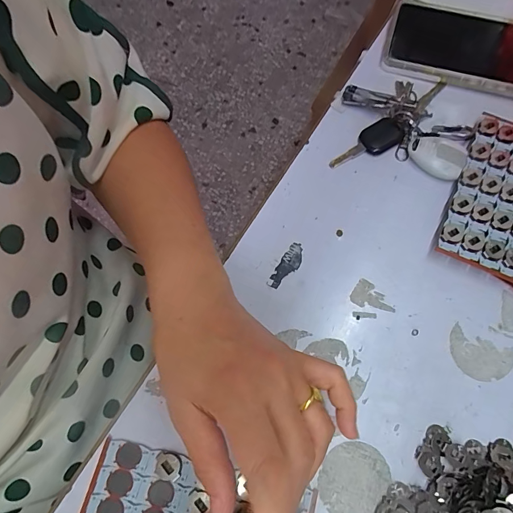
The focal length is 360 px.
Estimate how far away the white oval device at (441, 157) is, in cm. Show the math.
Endpoints: (408, 156), (466, 156)
Physical span ≈ 5.3 cm
Span in pixels = 466 - 408 = 58 px
Depth = focal length * physical span / span in pixels = 360 * 5.3 / 58 = 32.9 cm
